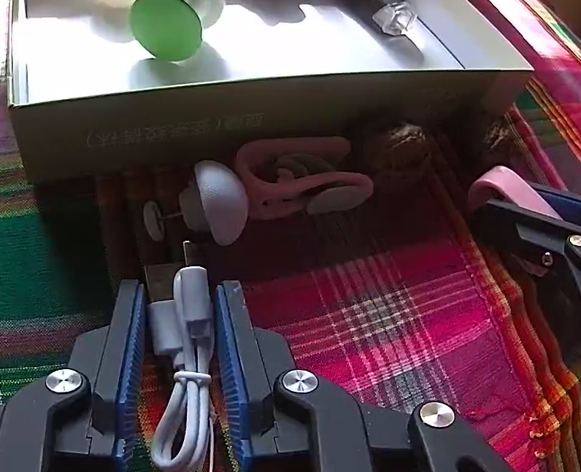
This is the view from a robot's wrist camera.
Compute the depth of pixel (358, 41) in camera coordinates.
Approximately 22.8 centimetres

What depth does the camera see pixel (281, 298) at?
Approximately 14.1 centimetres

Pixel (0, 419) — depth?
Approximately 6.3 centimetres

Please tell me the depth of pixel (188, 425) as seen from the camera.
Approximately 10.1 centimetres

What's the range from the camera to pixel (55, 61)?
Approximately 16.1 centimetres

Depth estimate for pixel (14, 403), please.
Approximately 6.6 centimetres

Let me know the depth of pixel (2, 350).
Approximately 10.5 centimetres

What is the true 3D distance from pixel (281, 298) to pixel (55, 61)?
Approximately 13.5 centimetres

